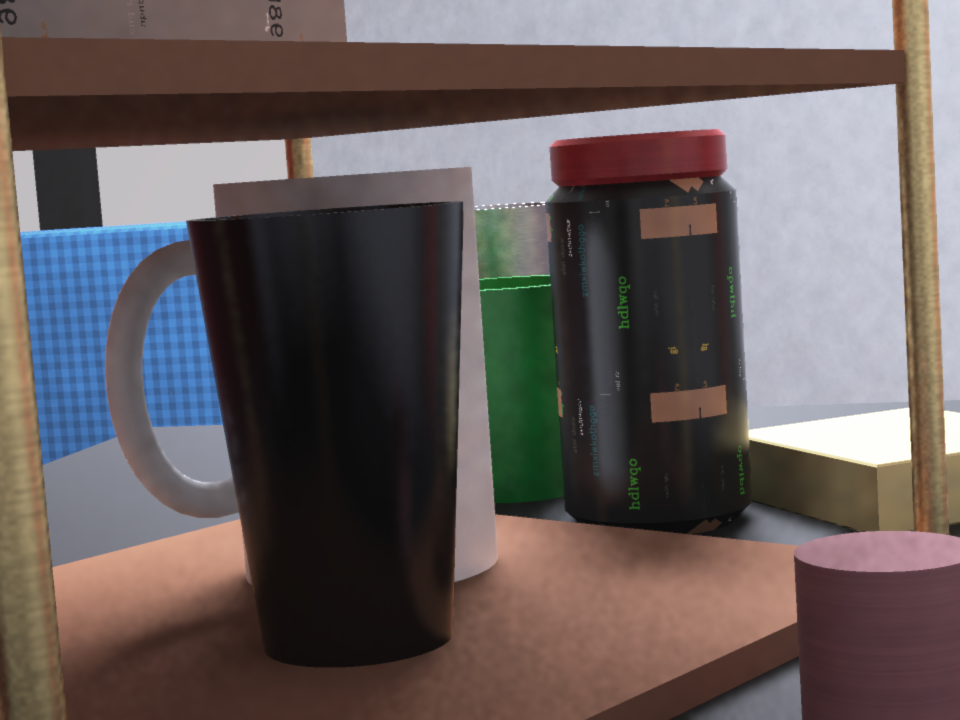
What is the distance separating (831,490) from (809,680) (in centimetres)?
22.0

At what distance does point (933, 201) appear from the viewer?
45.8 centimetres

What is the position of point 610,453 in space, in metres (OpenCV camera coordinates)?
(0.042, 0.030, 0.557)

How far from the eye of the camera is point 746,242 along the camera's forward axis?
4.786 metres

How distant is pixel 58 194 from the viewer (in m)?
3.763

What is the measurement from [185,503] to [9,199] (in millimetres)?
241

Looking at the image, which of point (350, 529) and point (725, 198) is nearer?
point (350, 529)

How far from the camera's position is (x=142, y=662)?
1.386 ft

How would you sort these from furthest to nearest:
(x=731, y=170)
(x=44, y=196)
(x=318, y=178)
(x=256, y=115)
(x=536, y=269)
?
(x=731, y=170) > (x=44, y=196) > (x=536, y=269) > (x=318, y=178) > (x=256, y=115)

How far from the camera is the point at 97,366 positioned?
191.0 centimetres

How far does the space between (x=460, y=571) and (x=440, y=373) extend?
96 millimetres

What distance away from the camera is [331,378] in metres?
0.392

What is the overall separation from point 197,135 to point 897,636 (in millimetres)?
255

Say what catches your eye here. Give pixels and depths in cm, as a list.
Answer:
- jar (649, 331): 54.8 cm

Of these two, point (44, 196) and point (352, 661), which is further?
point (44, 196)

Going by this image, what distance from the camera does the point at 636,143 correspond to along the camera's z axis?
54.4cm

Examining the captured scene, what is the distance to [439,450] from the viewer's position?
40.9cm

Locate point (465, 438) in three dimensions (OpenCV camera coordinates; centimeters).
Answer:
(-0.4, 2.2, 48.5)
